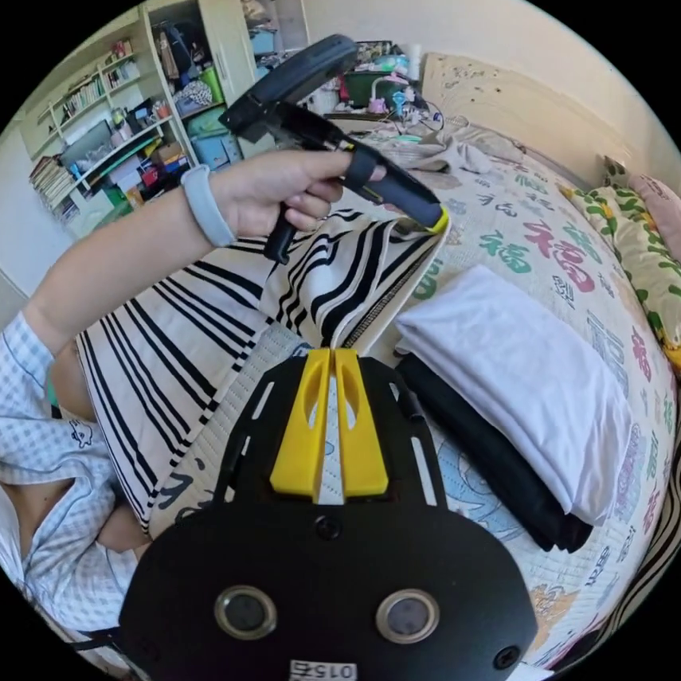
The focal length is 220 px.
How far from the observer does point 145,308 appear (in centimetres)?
35.0

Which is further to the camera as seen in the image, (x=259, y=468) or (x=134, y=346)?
(x=134, y=346)

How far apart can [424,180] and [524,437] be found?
0.644 metres

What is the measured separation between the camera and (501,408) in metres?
0.168

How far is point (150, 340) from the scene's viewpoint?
31.0 centimetres

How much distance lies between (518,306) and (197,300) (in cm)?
48.5

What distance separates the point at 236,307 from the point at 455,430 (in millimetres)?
331

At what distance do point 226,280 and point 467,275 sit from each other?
14.69 inches

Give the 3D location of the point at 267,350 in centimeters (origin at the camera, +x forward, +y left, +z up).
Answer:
(28.4, 9.7, -1.3)

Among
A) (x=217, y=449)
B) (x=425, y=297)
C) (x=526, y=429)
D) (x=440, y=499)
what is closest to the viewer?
(x=440, y=499)

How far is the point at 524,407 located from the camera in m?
0.157

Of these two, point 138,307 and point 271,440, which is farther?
point 138,307

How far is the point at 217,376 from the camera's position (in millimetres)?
268

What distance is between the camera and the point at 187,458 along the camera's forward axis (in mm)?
221

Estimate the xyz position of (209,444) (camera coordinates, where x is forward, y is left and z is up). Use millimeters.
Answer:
(229, 164, -127)

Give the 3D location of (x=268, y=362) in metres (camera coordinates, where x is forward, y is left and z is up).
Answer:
(0.276, 0.093, -0.027)

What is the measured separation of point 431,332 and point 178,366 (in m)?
0.343

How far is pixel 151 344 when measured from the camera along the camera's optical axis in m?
0.305

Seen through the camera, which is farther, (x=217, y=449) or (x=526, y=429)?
(x=217, y=449)

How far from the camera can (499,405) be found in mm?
170

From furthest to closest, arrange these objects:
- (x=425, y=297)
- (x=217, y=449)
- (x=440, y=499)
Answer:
(x=425, y=297) → (x=217, y=449) → (x=440, y=499)

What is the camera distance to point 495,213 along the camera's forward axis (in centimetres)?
41.8

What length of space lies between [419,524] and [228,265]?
437 mm
